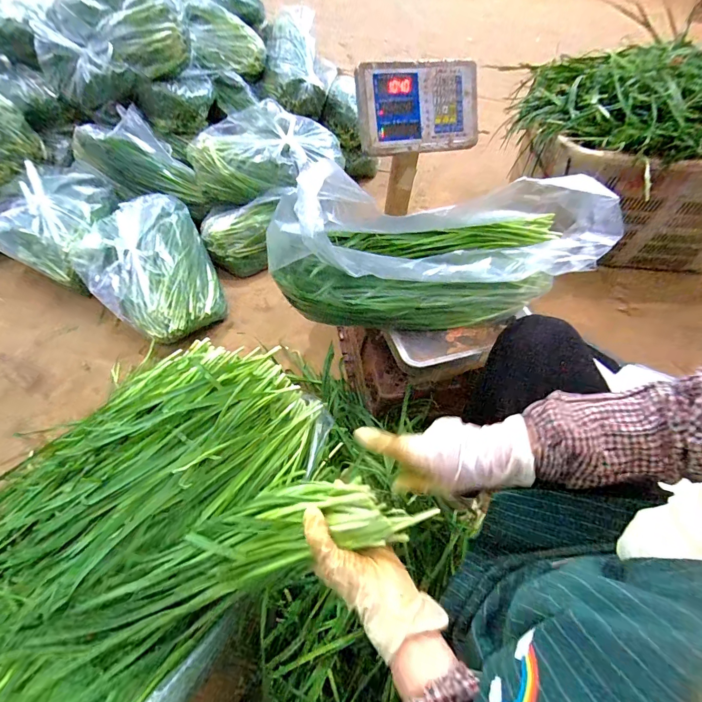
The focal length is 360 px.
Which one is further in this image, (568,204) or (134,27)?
(134,27)

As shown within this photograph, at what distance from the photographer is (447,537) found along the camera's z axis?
2.050 feet

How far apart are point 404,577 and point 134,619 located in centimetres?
32.6

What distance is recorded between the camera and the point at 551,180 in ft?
1.816

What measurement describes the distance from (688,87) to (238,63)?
126.4cm

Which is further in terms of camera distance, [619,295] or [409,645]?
[619,295]

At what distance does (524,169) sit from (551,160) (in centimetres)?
19.9

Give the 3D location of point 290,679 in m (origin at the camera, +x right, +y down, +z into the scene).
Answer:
(-0.090, 0.488, 0.541)

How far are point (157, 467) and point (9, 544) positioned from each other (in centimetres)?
21.1

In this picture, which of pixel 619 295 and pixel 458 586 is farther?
pixel 619 295

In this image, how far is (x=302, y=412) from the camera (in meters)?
0.657

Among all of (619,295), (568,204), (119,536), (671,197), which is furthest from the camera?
(619,295)

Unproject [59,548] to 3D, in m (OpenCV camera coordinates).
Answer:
(-0.395, 0.268, 0.494)

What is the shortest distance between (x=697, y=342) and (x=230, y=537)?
4.412 feet

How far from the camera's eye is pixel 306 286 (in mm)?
670

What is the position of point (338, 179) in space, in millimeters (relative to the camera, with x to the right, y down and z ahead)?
(-14, -198, 419)

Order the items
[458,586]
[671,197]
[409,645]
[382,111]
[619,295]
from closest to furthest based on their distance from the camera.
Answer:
[409,645], [458,586], [382,111], [671,197], [619,295]

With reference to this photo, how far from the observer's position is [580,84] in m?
1.009

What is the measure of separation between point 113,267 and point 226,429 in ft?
2.159

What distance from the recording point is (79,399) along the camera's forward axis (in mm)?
911

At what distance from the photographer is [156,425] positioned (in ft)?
1.879

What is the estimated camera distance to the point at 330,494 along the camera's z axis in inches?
14.98

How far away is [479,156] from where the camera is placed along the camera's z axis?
138.2 cm
